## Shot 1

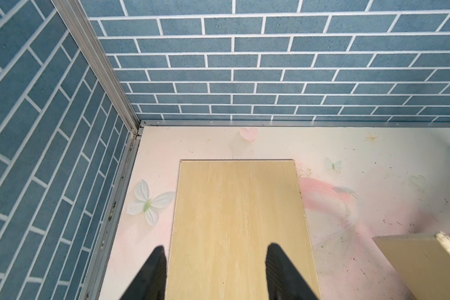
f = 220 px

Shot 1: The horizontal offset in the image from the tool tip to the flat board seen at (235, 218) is 4.4 cm right.
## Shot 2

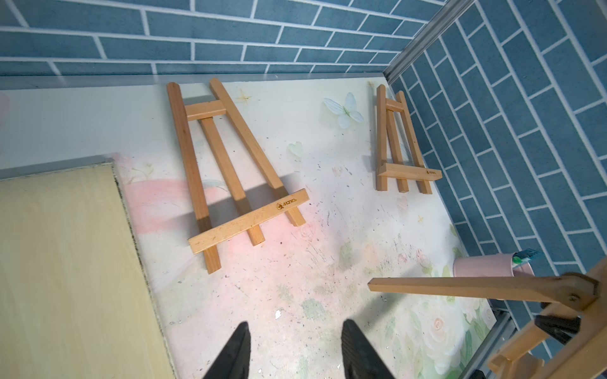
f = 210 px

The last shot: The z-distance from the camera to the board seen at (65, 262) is 24.2 cm.
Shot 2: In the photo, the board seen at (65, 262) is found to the left of the gripper.
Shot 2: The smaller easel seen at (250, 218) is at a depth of 31.3 cm.
